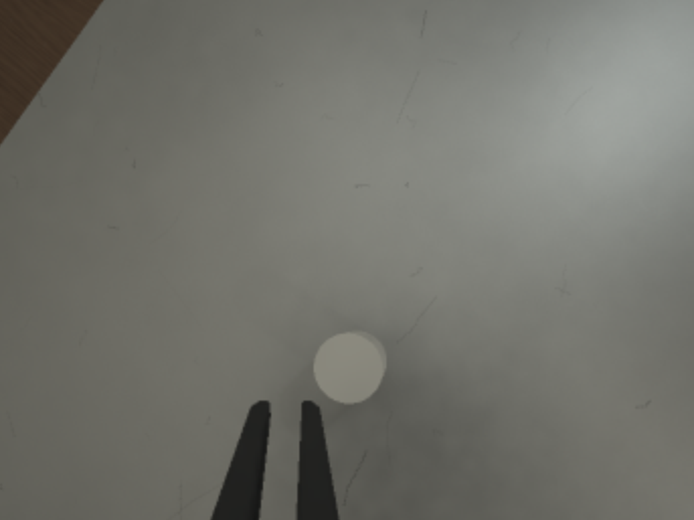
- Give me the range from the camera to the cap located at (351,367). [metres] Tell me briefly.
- Its depth is about 0.110 meters.
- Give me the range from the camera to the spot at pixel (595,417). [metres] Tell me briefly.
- Its depth is about 0.122 meters.
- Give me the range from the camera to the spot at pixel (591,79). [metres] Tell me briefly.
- Its depth is about 0.134 meters.
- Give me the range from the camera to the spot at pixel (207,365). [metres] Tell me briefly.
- Its depth is about 0.138 meters.
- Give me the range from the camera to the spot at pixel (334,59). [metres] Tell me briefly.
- Its depth is about 0.146 meters.
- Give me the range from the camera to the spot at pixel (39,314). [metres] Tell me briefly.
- Its depth is about 0.148 meters.
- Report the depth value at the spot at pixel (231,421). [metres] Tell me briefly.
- Estimated at 0.135 meters.
